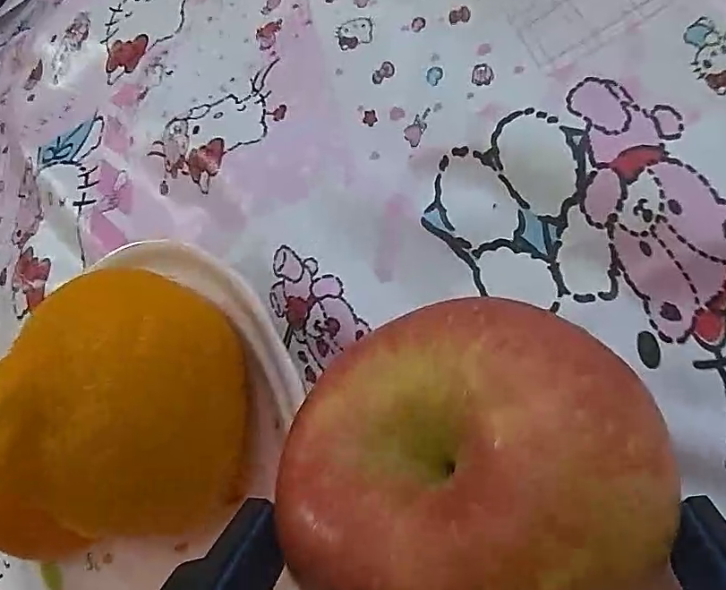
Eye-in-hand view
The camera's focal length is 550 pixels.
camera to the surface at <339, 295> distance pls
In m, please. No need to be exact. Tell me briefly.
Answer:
Its depth is about 0.17 metres.
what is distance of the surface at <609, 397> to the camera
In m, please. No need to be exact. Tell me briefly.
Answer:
About 0.09 metres from the camera.
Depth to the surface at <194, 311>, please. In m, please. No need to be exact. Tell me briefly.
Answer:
Around 0.15 metres.
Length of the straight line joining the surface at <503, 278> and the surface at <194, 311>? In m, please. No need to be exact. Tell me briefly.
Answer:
About 0.09 metres.
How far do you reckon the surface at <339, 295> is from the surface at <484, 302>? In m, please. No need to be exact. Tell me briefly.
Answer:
They're about 0.07 metres apart.
